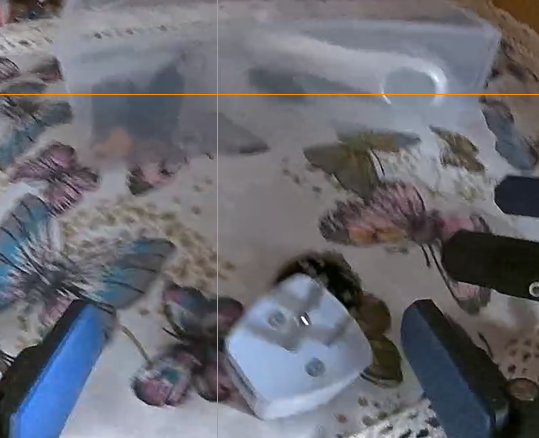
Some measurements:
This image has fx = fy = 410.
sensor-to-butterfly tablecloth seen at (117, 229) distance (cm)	17
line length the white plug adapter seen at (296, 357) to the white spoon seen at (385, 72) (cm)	16
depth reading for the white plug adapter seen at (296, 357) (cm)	11
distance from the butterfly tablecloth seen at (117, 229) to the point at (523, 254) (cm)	16
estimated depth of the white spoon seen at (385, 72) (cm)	21
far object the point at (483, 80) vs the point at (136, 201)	point at (483, 80)
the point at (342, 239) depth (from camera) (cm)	18
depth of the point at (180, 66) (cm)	17
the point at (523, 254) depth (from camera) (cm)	11
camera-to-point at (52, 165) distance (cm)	20
